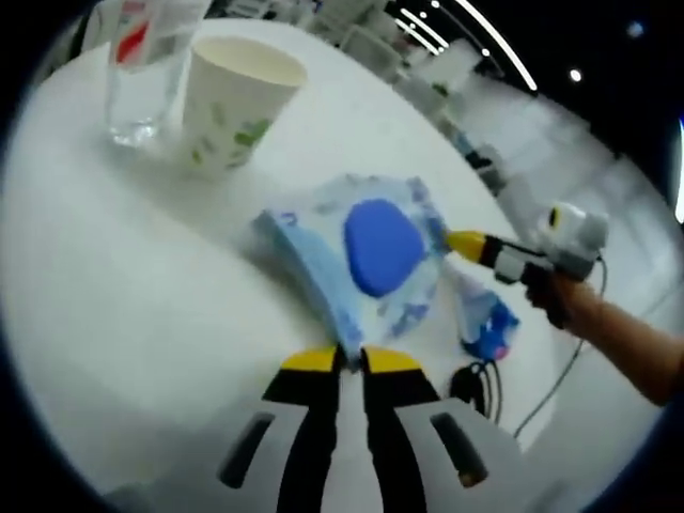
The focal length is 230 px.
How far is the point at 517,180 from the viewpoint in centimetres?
111.8

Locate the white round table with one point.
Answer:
(128, 268)

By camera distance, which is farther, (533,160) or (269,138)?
(533,160)

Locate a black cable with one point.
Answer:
[469, 379]

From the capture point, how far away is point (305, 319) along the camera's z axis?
127 mm

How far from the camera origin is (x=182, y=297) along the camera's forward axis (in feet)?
0.290

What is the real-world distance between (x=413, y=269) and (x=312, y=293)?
0.110m

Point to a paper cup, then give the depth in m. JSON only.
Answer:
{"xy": [236, 102], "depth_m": 0.077}

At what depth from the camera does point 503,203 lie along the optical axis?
1192 mm

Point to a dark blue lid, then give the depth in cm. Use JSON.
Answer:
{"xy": [383, 246], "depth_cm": 18.2}

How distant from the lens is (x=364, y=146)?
0.922 ft

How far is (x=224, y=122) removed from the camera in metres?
0.086

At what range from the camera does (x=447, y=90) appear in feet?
8.369

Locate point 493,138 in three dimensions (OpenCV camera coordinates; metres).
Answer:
(2.541, -2.022, 3.035)

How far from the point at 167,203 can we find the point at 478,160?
2639 millimetres

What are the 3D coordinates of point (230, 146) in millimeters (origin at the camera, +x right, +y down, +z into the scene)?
(-66, -59, 104)

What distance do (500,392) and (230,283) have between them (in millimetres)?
308

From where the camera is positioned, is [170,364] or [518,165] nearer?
[170,364]

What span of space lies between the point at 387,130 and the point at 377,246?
0.309 meters

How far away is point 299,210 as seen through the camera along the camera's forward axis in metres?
0.137

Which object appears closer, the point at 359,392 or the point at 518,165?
the point at 359,392

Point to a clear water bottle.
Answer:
[144, 64]
